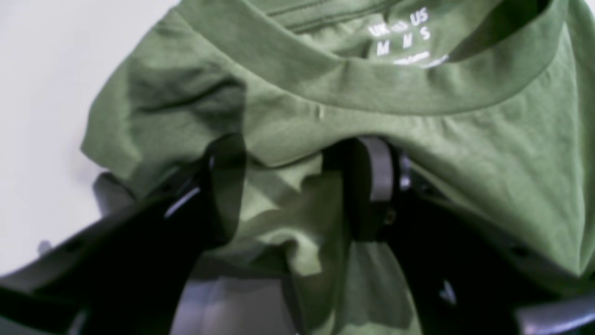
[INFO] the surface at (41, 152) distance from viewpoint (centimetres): 9.9
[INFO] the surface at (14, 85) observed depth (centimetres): 9.5
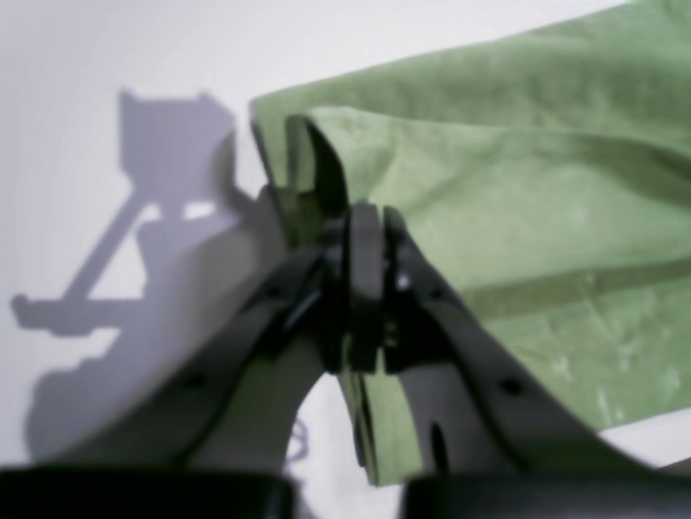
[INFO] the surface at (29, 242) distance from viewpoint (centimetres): 17.3
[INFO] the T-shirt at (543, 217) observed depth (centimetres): 16.7
